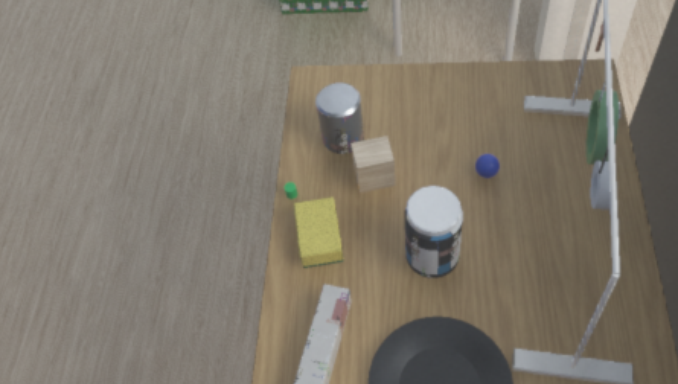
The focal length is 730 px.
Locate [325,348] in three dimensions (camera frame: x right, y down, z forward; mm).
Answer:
(-20, 219, 1039)

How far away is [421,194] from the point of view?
1046 mm

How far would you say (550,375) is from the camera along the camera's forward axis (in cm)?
102.9

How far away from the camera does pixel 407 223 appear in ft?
3.423

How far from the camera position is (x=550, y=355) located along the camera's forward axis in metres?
1.036

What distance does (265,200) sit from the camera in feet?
7.598

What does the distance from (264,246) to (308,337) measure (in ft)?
3.908

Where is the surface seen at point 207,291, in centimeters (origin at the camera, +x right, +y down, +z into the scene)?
(-38.4, 29.2, 216.0)

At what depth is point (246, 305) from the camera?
83.63 inches

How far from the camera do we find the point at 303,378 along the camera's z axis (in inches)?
40.07

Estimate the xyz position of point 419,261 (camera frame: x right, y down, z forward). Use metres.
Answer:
(0.119, 0.102, 1.091)

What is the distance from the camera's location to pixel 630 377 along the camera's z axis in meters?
1.010

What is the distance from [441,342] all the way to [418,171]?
30.5cm

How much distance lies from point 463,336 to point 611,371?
0.203 meters

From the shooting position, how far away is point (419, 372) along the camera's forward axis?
1048 millimetres

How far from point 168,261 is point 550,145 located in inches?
53.07
